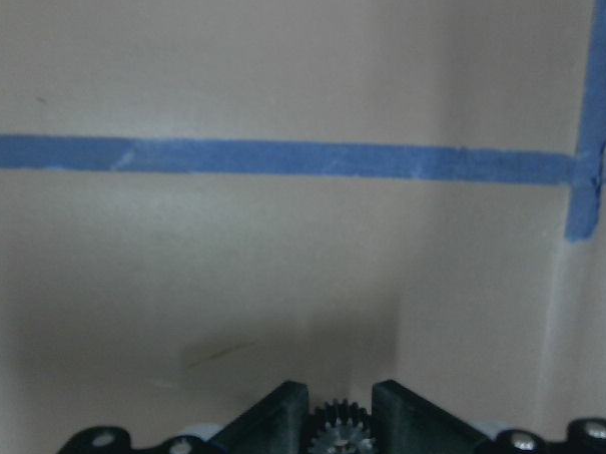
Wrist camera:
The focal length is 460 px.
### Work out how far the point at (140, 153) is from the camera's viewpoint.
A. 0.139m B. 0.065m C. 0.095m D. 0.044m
A

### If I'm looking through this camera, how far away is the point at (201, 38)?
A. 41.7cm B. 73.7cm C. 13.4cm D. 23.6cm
C

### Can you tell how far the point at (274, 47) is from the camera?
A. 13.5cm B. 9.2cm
A

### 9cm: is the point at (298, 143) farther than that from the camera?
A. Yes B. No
A

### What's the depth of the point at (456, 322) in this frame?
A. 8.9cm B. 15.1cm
B

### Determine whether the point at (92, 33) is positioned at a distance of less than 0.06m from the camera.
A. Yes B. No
B

